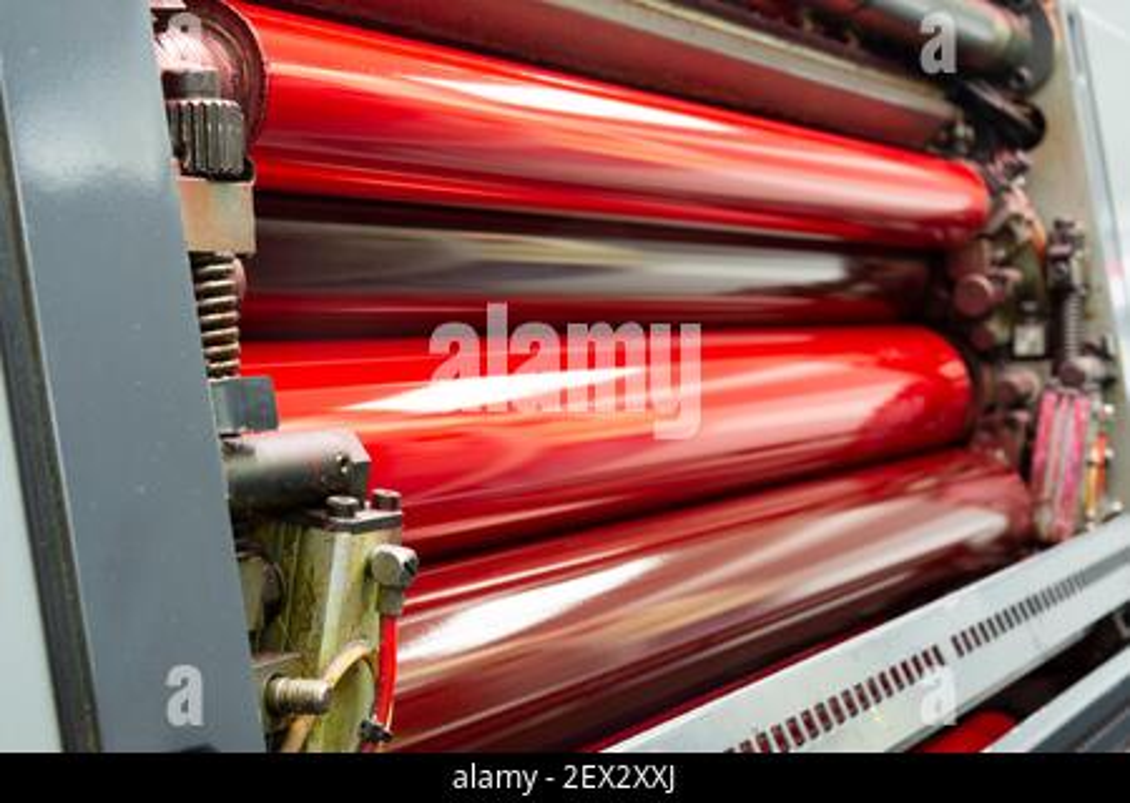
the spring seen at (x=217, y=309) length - 2 inches
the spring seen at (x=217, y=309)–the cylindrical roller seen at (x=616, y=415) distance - 18 inches
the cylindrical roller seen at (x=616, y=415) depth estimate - 47 inches
